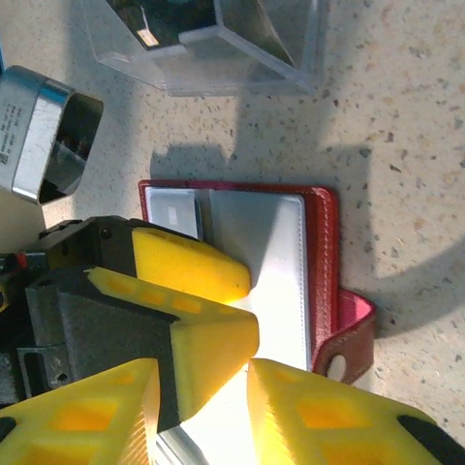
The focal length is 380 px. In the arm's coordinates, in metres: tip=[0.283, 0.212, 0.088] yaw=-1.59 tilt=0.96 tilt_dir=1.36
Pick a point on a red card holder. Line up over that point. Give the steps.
Red card holder: at (341, 315)
Spot straight below the gripper: (382, 291)
Gap right in the picture ~ -0.014 m
Gap up in the picture ~ -0.015 m
Picture right, in the arm's axes = (cos(yaw), sin(yaw)) = (cos(-1.59), sin(-1.59)) = (-0.019, -1.000)
Picture up, in the arm's axes = (-sin(yaw), cos(yaw)) = (1.000, -0.019)
Move = gap right * picture right + gap up * picture up = -0.014 * (-0.019, -1.000) + (-0.015) * (1.000, -0.019) = (-0.015, 0.014) m
New position = tip + move = (0.283, 0.212) + (-0.015, 0.014) = (0.268, 0.226) m
Length of the move = sqrt((-0.015)**2 + 0.014**2) = 0.021 m
Already lined up (within 0.02 m)? 0.021 >= 0.02, so no
